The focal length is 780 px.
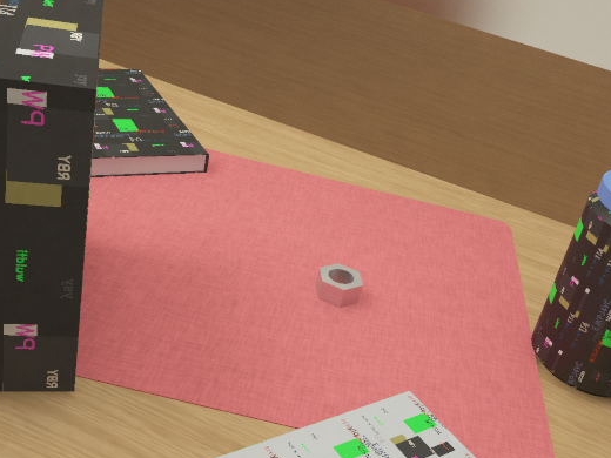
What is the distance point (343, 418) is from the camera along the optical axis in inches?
17.42

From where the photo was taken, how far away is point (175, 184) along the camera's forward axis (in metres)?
0.717

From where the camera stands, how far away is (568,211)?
2.687 m

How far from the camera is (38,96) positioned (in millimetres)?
375

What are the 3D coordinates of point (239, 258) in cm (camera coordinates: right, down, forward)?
(-5.3, 2.4, 63.0)

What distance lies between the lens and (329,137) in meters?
2.836

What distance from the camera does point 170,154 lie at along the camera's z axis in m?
0.724

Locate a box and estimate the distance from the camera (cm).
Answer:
(31, 186), 39.7 cm

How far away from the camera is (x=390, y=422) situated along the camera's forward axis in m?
0.447

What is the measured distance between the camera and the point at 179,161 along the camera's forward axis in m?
0.733
